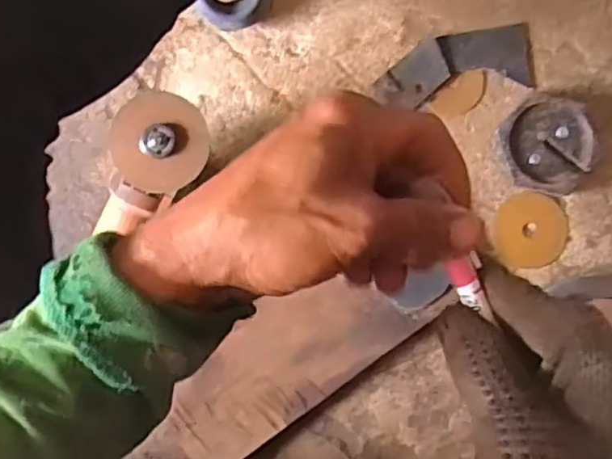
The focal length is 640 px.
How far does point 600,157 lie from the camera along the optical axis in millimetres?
639

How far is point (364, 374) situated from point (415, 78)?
30.6 cm

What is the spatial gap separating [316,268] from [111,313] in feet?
0.24

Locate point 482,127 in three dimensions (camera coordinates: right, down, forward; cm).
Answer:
(18.2, -10.6, 66.0)

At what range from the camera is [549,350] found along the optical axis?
25.9 centimetres

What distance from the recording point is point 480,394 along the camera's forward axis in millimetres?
259

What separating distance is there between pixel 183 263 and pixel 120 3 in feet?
1.18

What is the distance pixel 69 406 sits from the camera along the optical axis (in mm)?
228

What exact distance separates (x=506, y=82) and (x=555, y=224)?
15.5 centimetres

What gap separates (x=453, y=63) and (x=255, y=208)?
1.599ft

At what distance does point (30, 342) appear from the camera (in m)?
0.23

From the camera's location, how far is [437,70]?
2.141 feet

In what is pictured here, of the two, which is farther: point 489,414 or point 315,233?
point 489,414

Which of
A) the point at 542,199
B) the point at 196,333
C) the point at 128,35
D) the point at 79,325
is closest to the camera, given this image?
the point at 79,325

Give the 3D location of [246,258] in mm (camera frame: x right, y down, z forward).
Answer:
(-21, 10, 228)

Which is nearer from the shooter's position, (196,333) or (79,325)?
(79,325)

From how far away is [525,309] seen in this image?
0.877ft

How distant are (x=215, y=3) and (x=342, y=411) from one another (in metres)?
0.43

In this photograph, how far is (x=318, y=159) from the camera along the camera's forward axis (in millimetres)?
233

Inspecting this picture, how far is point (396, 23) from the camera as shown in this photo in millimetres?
656

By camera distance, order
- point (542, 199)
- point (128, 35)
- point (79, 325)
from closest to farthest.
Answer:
point (79, 325)
point (128, 35)
point (542, 199)

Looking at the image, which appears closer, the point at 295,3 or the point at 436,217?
the point at 436,217

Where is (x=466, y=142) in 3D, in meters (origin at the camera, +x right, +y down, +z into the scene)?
(0.166, -0.090, 0.660)
